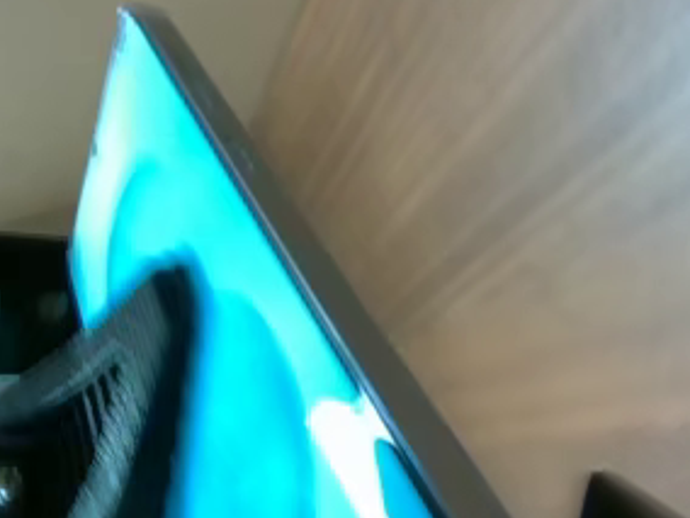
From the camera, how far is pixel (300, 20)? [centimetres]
66.7 centimetres
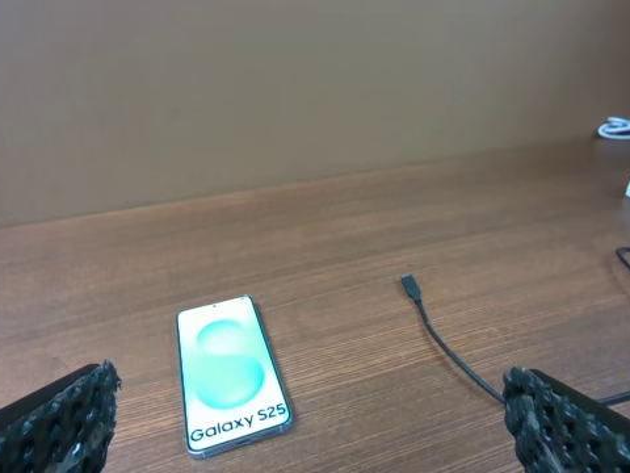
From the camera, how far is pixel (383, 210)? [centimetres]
56.0 centimetres
